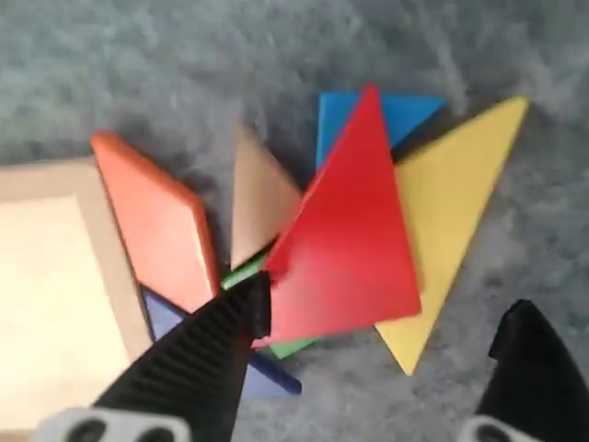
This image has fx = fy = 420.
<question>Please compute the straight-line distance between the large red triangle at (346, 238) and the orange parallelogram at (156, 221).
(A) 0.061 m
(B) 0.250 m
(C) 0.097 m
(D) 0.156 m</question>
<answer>A</answer>
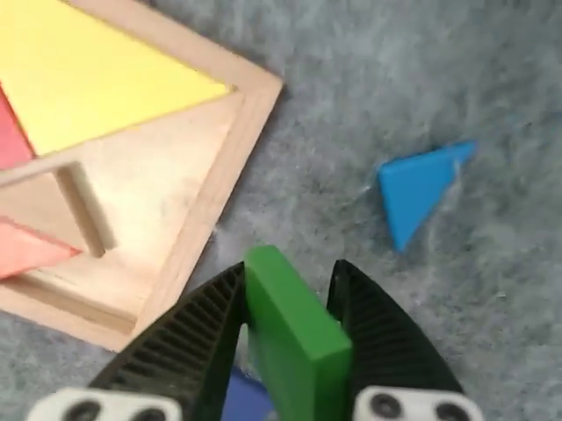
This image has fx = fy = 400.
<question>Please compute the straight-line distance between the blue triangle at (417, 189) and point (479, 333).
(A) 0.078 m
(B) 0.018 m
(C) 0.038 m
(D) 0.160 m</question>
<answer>A</answer>
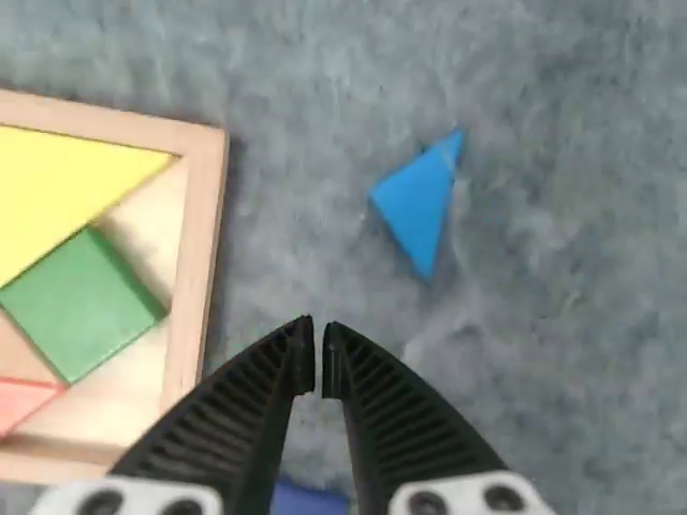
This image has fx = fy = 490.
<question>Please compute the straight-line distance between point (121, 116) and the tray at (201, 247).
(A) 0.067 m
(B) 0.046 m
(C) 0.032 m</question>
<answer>B</answer>
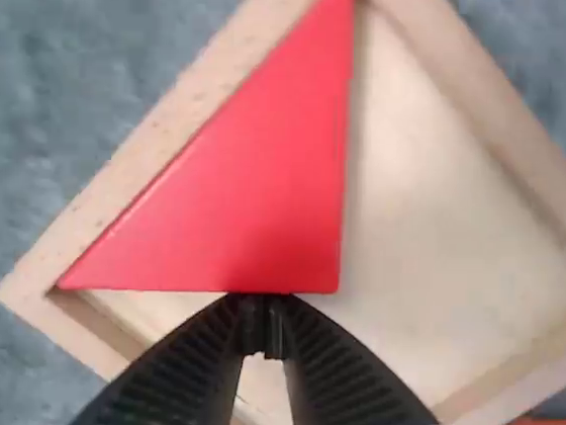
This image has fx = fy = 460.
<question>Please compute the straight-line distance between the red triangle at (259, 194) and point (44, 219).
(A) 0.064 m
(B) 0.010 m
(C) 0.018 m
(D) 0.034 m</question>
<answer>A</answer>
